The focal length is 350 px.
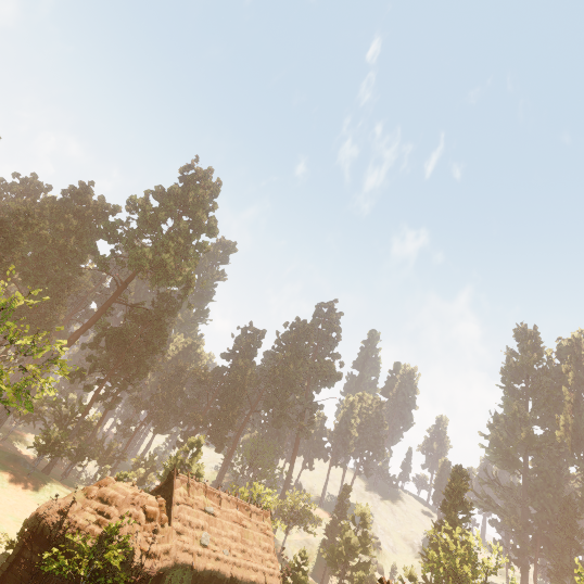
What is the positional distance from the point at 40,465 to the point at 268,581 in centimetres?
4423

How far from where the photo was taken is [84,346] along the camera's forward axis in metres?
56.8

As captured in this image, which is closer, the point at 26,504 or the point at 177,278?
the point at 26,504

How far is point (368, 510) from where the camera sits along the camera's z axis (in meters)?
54.1

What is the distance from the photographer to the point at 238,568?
95.8ft

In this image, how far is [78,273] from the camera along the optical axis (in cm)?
5759

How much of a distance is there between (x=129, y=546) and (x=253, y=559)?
49.6ft

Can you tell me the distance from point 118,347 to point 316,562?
2177 inches

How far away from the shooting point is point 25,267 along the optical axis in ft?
174

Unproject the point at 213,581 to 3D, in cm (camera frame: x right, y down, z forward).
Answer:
(-583, 2156, 2755)

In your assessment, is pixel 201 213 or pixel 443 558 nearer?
pixel 443 558

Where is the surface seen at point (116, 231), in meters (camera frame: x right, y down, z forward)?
(-27.74, -9.79, 56.11)

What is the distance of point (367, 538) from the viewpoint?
52176mm

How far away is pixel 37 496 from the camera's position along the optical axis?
4083 centimetres

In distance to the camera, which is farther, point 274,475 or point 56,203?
point 274,475

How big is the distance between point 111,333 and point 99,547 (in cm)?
3875

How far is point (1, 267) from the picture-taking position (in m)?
45.8

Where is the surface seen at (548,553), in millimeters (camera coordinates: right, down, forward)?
(47765, 48227, 64955)

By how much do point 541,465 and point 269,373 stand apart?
59.8 m

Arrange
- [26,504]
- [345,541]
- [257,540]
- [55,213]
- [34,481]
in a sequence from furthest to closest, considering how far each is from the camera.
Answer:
[55,213], [345,541], [34,481], [26,504], [257,540]

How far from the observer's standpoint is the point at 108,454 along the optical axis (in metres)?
61.0

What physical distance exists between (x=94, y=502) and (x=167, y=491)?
29.2ft

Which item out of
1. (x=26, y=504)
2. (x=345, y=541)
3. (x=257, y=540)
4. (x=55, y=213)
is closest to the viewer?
(x=257, y=540)
